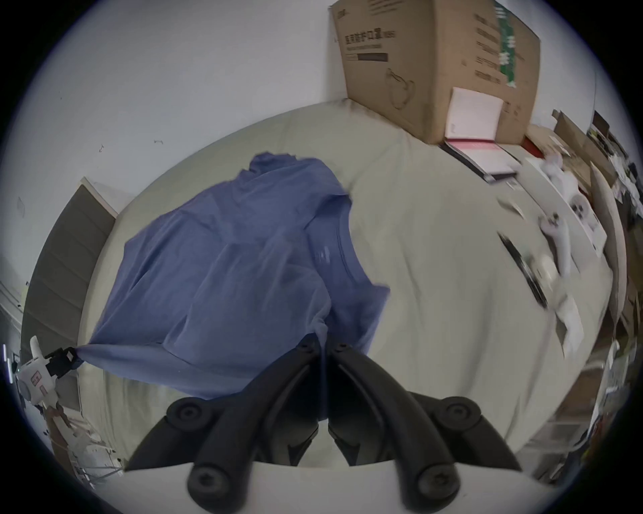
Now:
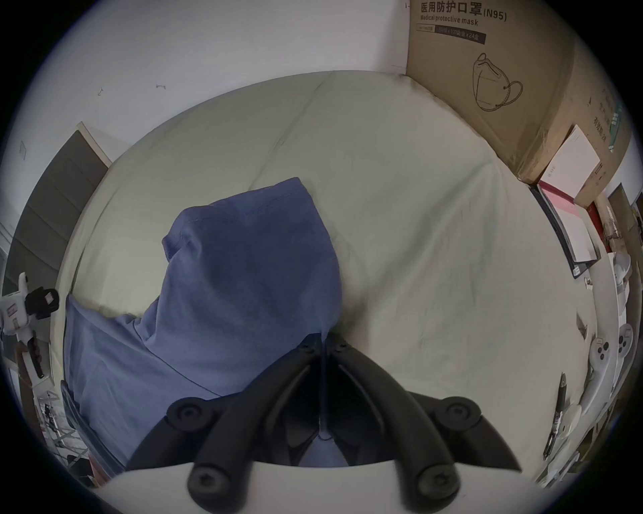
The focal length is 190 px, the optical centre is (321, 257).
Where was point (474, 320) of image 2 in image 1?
[388, 208]
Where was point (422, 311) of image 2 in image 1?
[356, 209]
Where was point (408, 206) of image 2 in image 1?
[343, 176]
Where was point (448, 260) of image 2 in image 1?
[366, 190]
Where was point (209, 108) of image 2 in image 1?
[207, 155]
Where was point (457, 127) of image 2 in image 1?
[379, 128]
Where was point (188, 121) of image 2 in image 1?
[194, 167]
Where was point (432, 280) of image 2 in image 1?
[359, 198]
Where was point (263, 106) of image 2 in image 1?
[252, 147]
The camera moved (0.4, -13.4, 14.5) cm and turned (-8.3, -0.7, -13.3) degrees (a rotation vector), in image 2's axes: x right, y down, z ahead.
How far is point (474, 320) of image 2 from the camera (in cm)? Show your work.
Match in image 1: (388, 208)
Lens distortion: too large to triangulate
Depth ~ 11.0 cm
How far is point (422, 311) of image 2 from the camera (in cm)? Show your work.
Match in image 1: (356, 209)
Lens distortion: too large to triangulate
Depth ~ 11.9 cm
